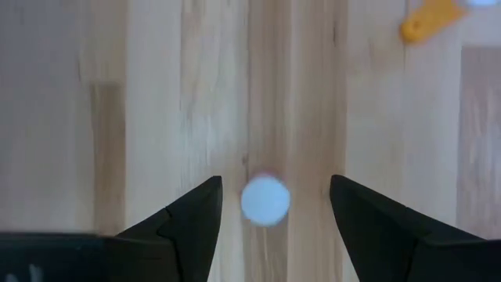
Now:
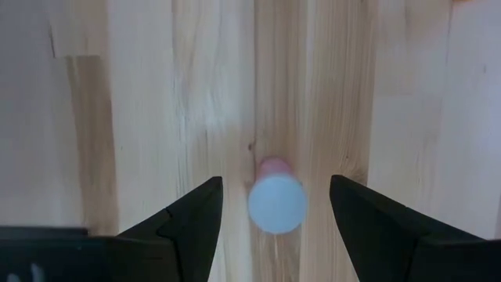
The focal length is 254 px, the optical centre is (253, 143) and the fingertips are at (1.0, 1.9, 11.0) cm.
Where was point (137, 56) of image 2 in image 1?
[150, 82]
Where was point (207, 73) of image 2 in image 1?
[208, 98]
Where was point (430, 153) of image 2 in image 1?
[395, 166]
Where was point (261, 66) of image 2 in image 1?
[253, 93]
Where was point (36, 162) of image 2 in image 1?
[55, 172]
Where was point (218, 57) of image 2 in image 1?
[218, 85]
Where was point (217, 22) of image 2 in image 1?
[217, 56]
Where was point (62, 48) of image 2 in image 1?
[87, 75]
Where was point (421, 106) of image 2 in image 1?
[386, 127]
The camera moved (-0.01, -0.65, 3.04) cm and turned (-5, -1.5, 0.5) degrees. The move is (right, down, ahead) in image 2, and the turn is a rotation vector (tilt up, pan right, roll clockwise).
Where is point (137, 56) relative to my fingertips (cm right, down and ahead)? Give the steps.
Match in image 1: (150, 82)
Lens distortion: small
Corrected for the turn = (150, 82) rotated by (5, 1.5, -0.5) degrees = (155, 60)
Shift in x = 155 − 137 = 18 px
Pixels from centre = 155 − 253 = -98 px
Depth = (focal length × move right − pixels from centre × move ahead) ÷ shift = (254 × (-0.01) − (-98) × 3.04) ÷ 18 = (-2.54 − (-297.92)) ÷ 18 = 295.38 ÷ 18 = 16.4 cm
Right of the camera = (x − centre x) × depth ÷ focal length = (137 − 253) × 16.4 ÷ 254 = -7.5 cm
Down from the camera = (y − centre y) × depth ÷ focal length = (56 − 143) × 16.4 ÷ 254 = -5.6 cm
Offset = (right, down, depth) − fingertips = (-7.5, -5.6, 16.4) − (1.0, 1.9, 11.0) = (-8.5, -7.5, 5.4) cm
Would the fingertips close on that exact spot? no
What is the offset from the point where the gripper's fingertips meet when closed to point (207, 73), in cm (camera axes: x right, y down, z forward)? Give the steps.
Match in image 1: (208, 98)
Lens distortion: small
Corrected for the turn = (208, 98) rotated by (5, 1.5, -0.5) degrees = (214, 75)
Shift in x = 214 − 207 = 7 px, too small to triangulate
Depth ≈ 16.7 cm
Right of the camera = (x − centre x) × depth ÷ focal length = (207 − 253) × 16.7 ÷ 254 = -3.0 cm
Down from the camera = (y − centre y) × depth ÷ focal length = (73 − 143) × 16.7 ÷ 254 = -4.6 cm
Offset = (right, down, depth) − fingertips = (-3.0, -4.6, 16.7) − (1.0, 1.9, 11.0) = (-4.0, -6.5, 5.7) cm
Would the fingertips close on that exact spot? no
